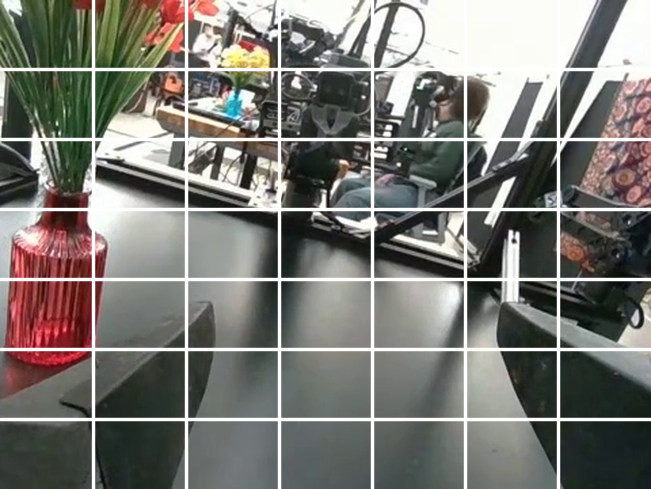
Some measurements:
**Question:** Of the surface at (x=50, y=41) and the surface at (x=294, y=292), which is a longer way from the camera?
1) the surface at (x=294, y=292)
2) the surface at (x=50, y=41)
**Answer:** 1

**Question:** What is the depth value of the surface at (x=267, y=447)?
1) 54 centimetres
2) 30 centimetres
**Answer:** 2

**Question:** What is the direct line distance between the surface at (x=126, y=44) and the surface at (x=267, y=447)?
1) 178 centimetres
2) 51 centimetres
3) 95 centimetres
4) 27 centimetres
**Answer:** 4

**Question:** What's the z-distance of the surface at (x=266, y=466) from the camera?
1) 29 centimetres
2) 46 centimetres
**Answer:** 1

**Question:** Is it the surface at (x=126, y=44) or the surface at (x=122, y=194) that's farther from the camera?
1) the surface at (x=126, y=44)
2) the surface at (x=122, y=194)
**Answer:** 2

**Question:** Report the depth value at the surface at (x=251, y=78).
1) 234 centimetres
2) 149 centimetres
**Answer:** 1

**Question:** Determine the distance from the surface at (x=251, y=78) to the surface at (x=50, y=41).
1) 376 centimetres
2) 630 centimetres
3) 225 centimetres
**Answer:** 3

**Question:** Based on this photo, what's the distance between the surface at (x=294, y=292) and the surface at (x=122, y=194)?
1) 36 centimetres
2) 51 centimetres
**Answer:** 1

